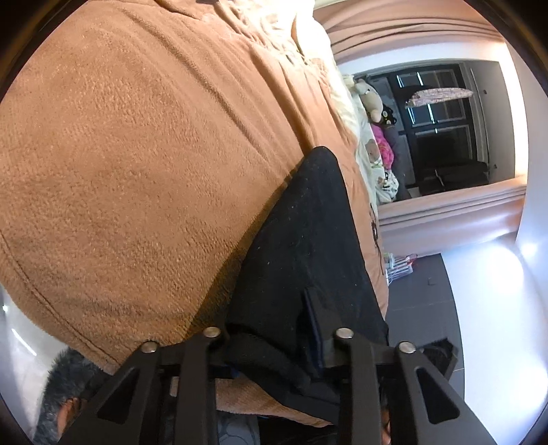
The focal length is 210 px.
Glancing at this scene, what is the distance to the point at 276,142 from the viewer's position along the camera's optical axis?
211mm

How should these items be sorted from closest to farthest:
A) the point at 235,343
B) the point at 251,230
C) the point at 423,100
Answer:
the point at 235,343 < the point at 251,230 < the point at 423,100

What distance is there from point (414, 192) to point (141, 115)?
8.710ft

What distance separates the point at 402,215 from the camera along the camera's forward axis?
1565mm

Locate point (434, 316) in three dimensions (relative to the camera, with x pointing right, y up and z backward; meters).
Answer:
(1.337, -0.678, -1.290)

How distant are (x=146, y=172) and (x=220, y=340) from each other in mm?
82

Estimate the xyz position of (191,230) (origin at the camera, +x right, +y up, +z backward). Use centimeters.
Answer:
(-4.3, 0.2, -10.2)

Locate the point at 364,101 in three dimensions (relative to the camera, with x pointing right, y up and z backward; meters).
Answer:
(0.664, 1.001, -1.235)

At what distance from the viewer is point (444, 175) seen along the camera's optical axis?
154.9 centimetres

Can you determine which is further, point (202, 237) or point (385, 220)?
point (385, 220)

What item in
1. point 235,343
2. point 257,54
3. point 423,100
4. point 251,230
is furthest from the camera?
point 423,100

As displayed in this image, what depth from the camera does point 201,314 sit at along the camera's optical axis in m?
0.10

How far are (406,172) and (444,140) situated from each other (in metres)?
0.71

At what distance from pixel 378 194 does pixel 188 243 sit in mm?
1851

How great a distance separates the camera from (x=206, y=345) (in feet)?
0.23

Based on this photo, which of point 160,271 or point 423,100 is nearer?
point 160,271

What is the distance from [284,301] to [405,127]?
2611 millimetres

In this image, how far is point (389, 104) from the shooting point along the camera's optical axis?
5.716 feet

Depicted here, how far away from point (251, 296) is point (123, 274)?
0.06 meters

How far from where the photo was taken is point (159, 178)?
0.09 m

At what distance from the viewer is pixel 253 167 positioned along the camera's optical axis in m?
0.16

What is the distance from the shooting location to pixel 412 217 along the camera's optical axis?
154.7 centimetres
